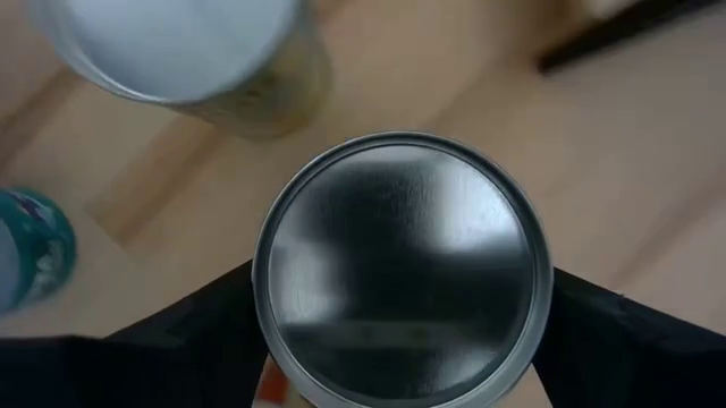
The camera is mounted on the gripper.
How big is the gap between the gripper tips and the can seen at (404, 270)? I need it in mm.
35 mm.
